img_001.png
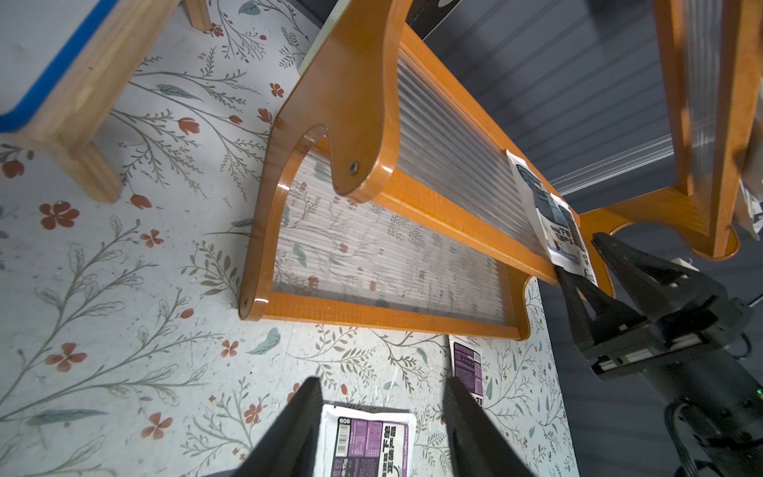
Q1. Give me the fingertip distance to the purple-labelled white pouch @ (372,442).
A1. Roughly 20.9 cm.

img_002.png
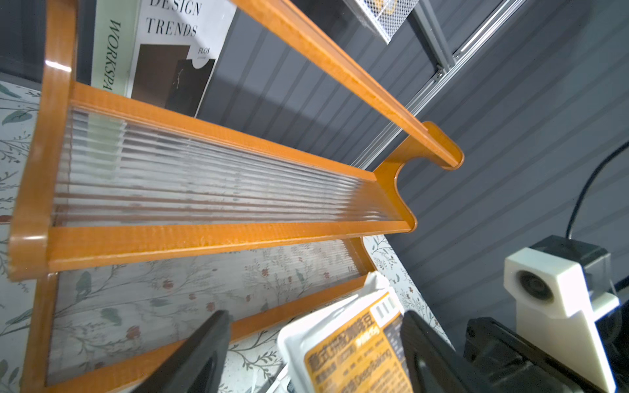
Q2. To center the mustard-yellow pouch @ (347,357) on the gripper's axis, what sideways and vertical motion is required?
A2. The offset is 1.8 cm right and 4.3 cm down.

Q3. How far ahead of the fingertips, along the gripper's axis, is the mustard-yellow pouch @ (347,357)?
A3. It's 1.0 cm.

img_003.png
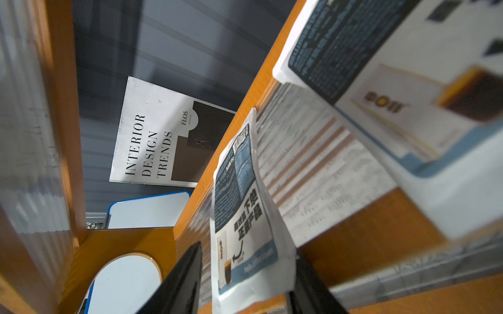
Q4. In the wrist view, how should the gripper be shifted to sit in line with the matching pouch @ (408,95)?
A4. 5.8 cm right and 7.7 cm up in the gripper frame.

